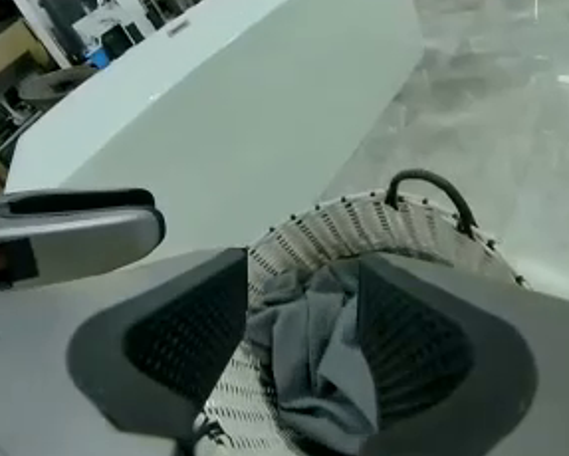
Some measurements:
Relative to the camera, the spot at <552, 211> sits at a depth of 0.596 m.
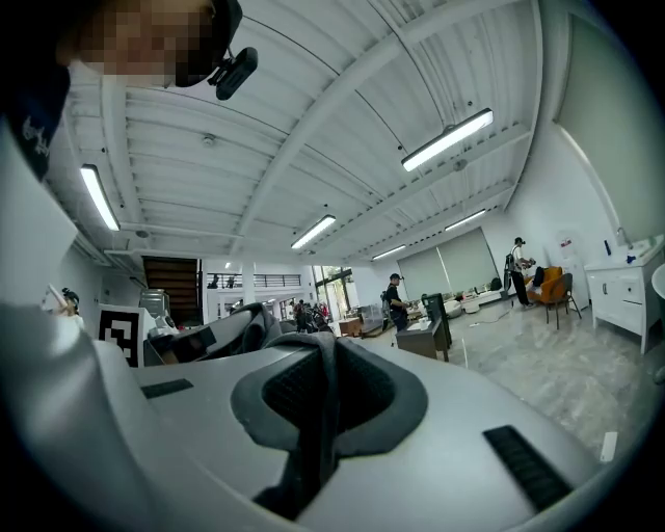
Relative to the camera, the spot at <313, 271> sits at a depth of 4.985 m.
